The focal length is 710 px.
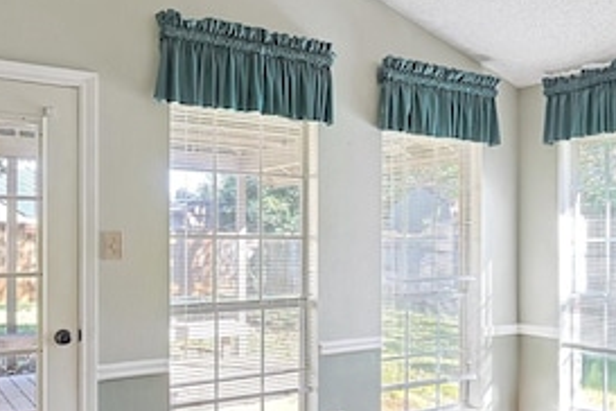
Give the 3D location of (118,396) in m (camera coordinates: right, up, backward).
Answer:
(-0.82, -0.86, -3.30)

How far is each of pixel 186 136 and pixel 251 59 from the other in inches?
19.3

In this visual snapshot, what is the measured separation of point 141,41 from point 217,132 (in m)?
0.52

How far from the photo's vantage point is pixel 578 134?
407 centimetres

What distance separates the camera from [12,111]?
3.16 meters

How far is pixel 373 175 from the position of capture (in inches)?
157

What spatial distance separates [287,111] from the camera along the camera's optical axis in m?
3.67

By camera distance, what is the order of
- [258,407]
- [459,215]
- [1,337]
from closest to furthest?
[1,337] → [258,407] → [459,215]

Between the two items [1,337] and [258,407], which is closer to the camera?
[1,337]

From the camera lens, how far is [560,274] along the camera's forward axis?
423cm

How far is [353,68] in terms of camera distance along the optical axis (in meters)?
3.96

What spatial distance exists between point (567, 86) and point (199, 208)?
2.28 m

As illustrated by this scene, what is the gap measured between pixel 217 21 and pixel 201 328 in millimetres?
1469

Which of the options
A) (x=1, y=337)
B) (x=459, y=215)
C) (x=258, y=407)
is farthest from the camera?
(x=459, y=215)

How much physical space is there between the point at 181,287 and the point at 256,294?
0.39 meters

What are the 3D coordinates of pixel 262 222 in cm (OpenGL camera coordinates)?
(-21, -9, -373)

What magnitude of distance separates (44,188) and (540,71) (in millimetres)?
2854

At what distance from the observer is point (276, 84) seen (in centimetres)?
365

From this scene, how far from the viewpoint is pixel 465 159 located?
444 centimetres

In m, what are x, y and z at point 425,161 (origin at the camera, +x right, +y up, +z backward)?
(0.72, 0.27, -4.27)

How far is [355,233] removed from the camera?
392cm

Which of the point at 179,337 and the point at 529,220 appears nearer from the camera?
the point at 179,337

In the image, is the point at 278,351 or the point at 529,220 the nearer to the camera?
the point at 278,351
